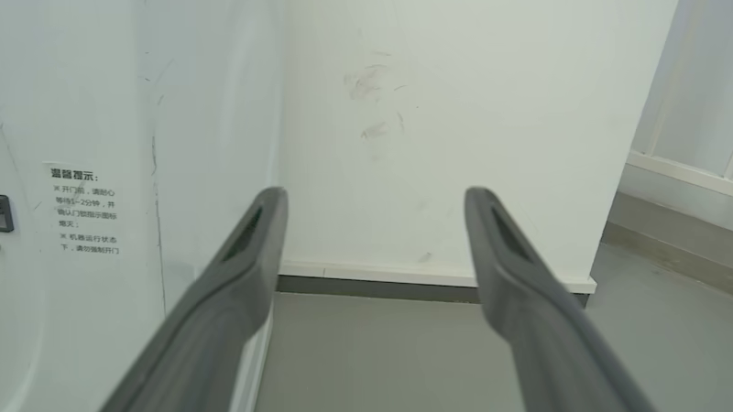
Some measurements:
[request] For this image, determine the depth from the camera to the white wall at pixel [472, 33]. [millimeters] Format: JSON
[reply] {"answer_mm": 799}
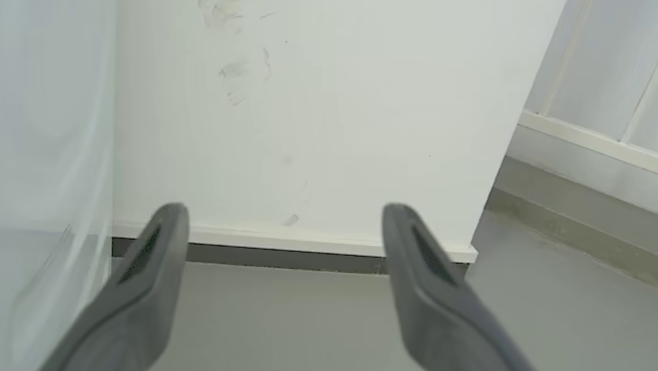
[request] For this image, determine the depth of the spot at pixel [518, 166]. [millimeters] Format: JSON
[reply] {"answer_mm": 1544}
